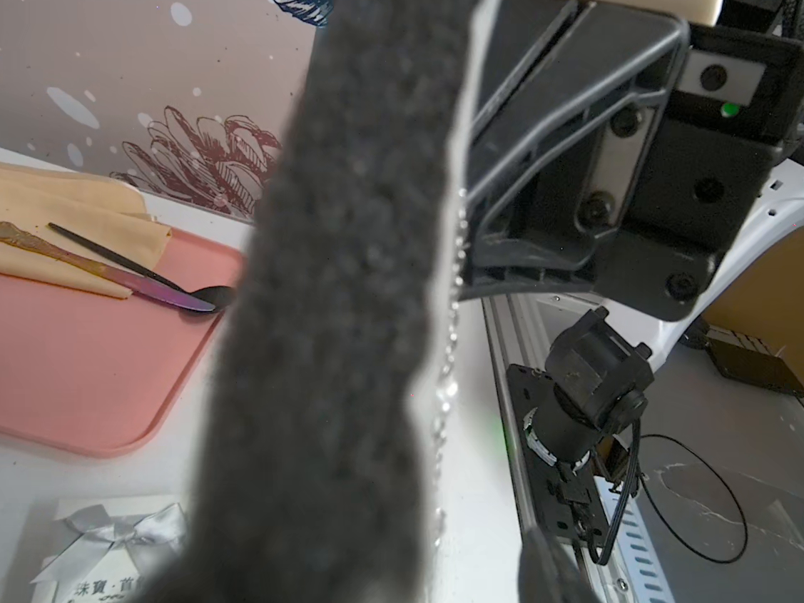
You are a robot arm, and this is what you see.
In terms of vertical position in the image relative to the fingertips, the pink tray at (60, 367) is further up.
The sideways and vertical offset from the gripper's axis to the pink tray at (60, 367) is 28.8 cm to the left and 14.6 cm down.
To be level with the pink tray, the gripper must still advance 25.6 cm.
